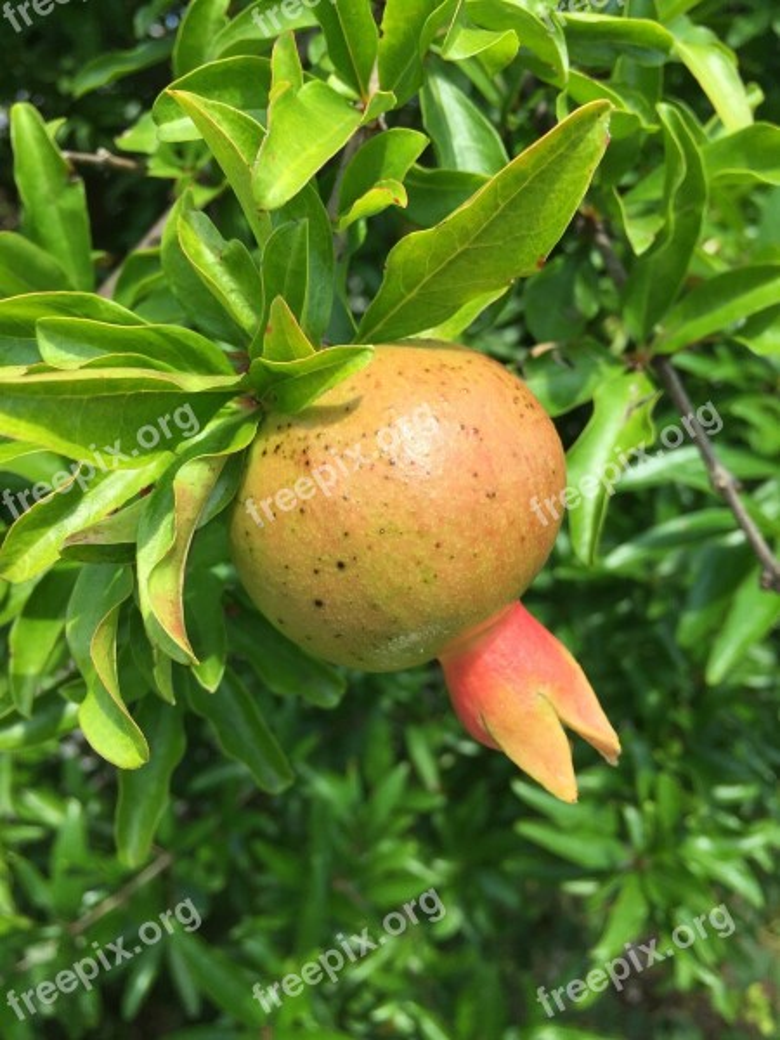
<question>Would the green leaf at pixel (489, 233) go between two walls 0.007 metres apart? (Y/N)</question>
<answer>N</answer>
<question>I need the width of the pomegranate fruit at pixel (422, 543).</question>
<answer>about 0.061 metres</answer>
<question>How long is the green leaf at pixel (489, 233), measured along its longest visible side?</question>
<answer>about 0.061 metres</answer>
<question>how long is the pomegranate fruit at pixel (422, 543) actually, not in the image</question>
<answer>about 0.087 metres</answer>
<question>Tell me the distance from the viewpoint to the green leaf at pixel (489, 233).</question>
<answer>about 0.268 metres</answer>
